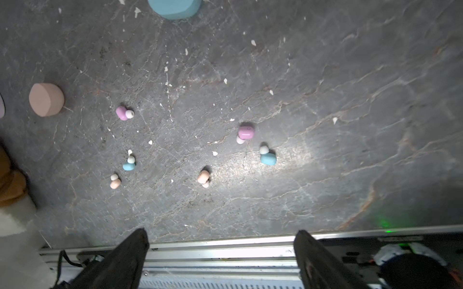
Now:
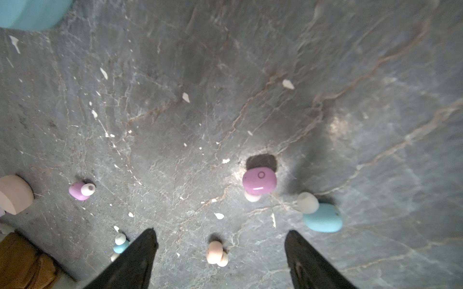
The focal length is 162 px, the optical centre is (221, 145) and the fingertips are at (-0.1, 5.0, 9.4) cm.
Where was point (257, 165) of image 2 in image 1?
[247, 125]
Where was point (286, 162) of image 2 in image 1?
[260, 128]
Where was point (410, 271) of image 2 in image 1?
[298, 200]
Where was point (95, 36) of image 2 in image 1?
[191, 34]
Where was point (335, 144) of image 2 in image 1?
[282, 124]
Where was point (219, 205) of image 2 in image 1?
[218, 146]
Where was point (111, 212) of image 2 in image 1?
[134, 137]
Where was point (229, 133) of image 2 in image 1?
[239, 105]
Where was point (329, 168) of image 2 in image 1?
[277, 136]
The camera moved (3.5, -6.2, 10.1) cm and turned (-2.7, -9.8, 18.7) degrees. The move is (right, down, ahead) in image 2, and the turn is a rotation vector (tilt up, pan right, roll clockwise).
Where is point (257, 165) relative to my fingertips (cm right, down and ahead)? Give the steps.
Match in image 1: (247, 125)
Lens distortion: small, but non-square pixels can throw off triangulation
Depth: about 10.9 cm
Right of the camera = (x - centre x) * depth / focal length = (257 - 221) * 10.9 / 162 = 2.4 cm
Down from the camera = (y - centre y) * depth / focal length = (165 - 145) * 10.9 / 162 = 1.3 cm
From the fingertips = (right, down, depth) - fingertips = (2.4, 1.3, 10.9) - (-0.1, 5.0, 9.4) = (2.5, -3.7, 1.5) cm
Between the fingers? no
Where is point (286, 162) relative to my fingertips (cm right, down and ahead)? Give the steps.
Match in image 1: (260, 128)
Lens distortion: small
With the camera's turn undone = (260, 128) rotated by (2.7, 9.8, -18.7) degrees = (281, 102)
Disparity in y = 102 - 162 = -60 px
Pixels from centre = 102 - 145 = -43 px
Depth = (focal length * move down - pixels from centre * move ahead) / disparity = (162 * (-6.2) - (-43) * 10.1) / (-60) = (-1004.4 - (-434.3)) / (-60) = -570.1 / (-60) = 9.5 cm
Right of the camera = (x - centre x) * depth / focal length = (286 - 221) * 9.5 / 162 = 3.8 cm
Down from the camera = (y - centre y) * depth / focal length = (162 - 145) * 9.5 / 162 = 1.0 cm
From the fingertips = (right, down, depth) - fingertips = (3.8, 1.0, 9.5) - (-0.1, 5.0, 9.4) = (3.9, -4.0, 0.1) cm
Between the fingers? no
